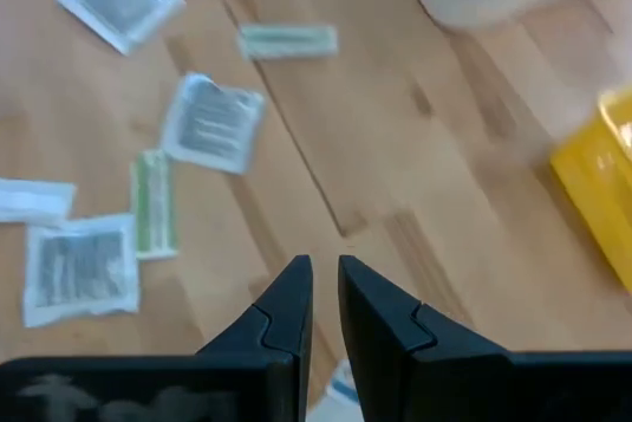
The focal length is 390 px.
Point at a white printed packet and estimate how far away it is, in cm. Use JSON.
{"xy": [82, 266], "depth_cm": 19.7}
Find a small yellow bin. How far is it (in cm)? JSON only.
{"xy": [625, 208], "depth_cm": 18.7}
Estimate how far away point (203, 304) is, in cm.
19.7
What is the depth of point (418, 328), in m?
0.065
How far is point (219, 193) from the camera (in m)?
0.212
